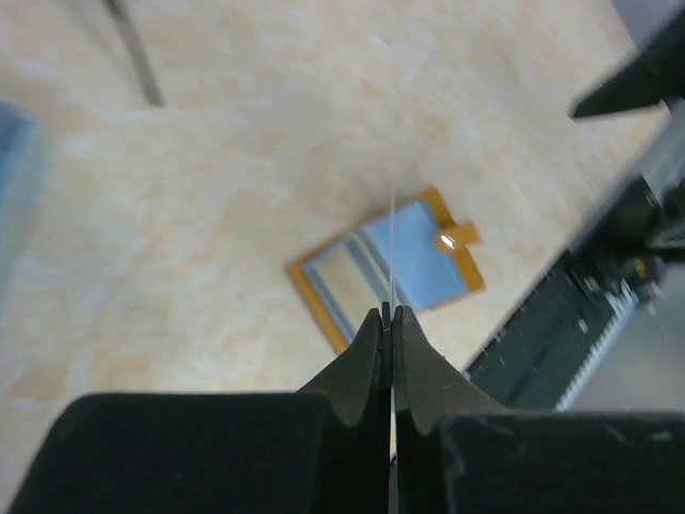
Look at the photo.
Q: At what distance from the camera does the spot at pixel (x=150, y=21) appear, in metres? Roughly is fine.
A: About 0.38 m.
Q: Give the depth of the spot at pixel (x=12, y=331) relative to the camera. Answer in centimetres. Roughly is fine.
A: Depth: 33 cm.
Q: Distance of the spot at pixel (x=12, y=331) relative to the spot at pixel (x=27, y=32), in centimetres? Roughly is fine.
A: Looks like 21 cm.
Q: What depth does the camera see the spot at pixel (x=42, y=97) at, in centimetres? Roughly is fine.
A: Roughly 35 cm.
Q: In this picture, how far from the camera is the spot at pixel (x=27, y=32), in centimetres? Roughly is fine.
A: Estimated at 35 cm.
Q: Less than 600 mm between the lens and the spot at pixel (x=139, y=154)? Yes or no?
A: yes
